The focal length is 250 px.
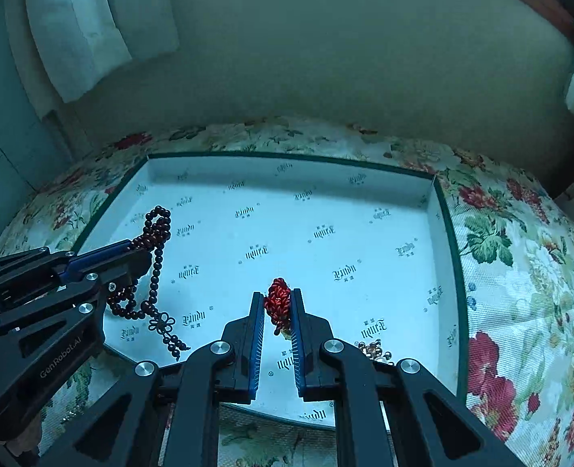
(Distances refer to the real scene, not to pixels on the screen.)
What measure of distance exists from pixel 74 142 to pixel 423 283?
0.903 meters

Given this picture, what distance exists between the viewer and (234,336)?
0.083 meters

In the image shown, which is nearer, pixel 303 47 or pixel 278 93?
pixel 303 47

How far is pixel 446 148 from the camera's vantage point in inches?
13.24

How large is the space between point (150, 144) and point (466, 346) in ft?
1.737

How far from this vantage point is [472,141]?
14.63 inches

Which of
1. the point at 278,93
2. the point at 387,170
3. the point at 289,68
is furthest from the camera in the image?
the point at 278,93

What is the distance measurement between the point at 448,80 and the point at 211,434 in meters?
0.519

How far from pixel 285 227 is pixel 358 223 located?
2.59 inches

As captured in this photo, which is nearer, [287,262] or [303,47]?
[287,262]

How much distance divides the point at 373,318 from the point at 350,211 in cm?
10.4

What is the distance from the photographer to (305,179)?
24.6 centimetres

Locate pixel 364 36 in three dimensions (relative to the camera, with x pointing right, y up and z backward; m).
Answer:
(0.130, 0.322, -0.296)

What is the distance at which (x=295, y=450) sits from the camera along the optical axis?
0.109 m

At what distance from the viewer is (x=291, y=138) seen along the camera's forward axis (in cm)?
32.3

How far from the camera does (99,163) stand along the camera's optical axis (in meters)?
0.392

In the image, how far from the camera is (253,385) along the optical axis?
6.3 cm

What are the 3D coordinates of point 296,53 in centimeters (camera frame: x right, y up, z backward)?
(2.0, 30.8, -34.2)

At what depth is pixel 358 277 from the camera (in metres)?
0.183

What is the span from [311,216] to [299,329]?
0.151 metres

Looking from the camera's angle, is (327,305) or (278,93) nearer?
(327,305)

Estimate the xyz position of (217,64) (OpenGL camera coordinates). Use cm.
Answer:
(-12.6, 31.5, -37.0)

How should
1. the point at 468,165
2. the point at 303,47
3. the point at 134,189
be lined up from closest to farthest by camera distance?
the point at 134,189 < the point at 468,165 < the point at 303,47
